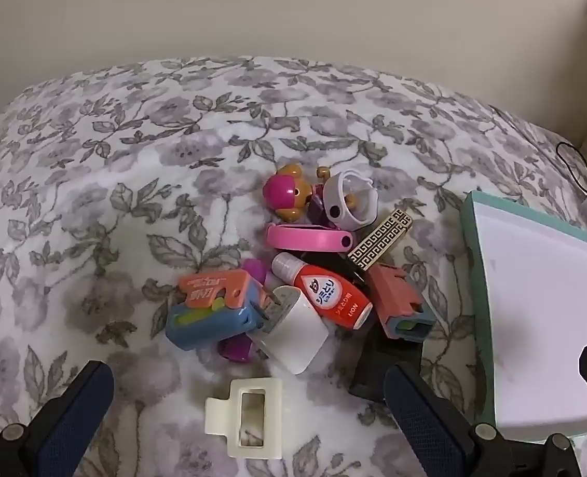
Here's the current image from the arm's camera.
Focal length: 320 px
Question: What is the depth value of the blue-and-orange case at x=215, y=313 (cm)? Number only.
Answer: 18.8

Question: What's the extra depth of the floral blanket at x=41, y=227 beyond the red-and-white bottle at x=331, y=297 (cm)? Number only.
Answer: 6.6

Question: what is distance of the white charger plug at x=298, y=334 to the camera
(in cm) Number only.
Answer: 19.2

Question: Is the black box at x=379, y=367 or the gold patterned bar at x=381, y=240 the nearer one?
Answer: black box

Question: Figure out whether point x=206, y=141 or point x=399, y=116 is nearer the camera.
Answer: point x=206, y=141

Question: Point x=122, y=305 — depth (cm)? Number only.
Answer: 22.6

Question: Say which is nearer to the lens: point x=115, y=43 or point x=435, y=329.
Answer: point x=435, y=329

